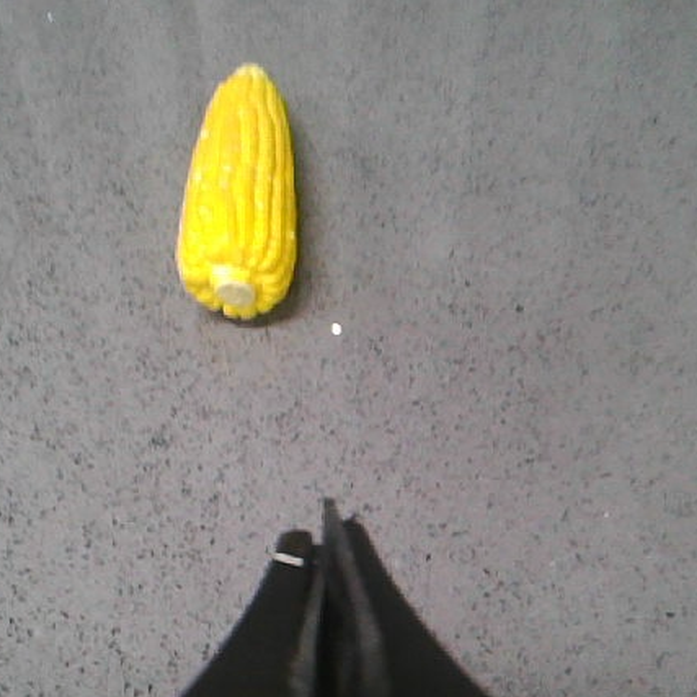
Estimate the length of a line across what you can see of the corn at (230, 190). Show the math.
Real size ≈ 4.8 cm
Endpoints: (187, 189), (295, 192)
Apparent size = √((295 - 187)² + (192 - 189)²) = 108 px
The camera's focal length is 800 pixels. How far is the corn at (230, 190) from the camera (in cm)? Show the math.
Distance = focal length · real size / apparent size = 800 · 4.8 / 108 = 35.6 cm
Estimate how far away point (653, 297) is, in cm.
36.3
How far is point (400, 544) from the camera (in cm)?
28.8
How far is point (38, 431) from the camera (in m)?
0.322
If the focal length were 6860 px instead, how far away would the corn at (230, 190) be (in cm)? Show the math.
Distance = focal length · real size / apparent size = 6860 · 4.8 / 108 = 304.9 cm
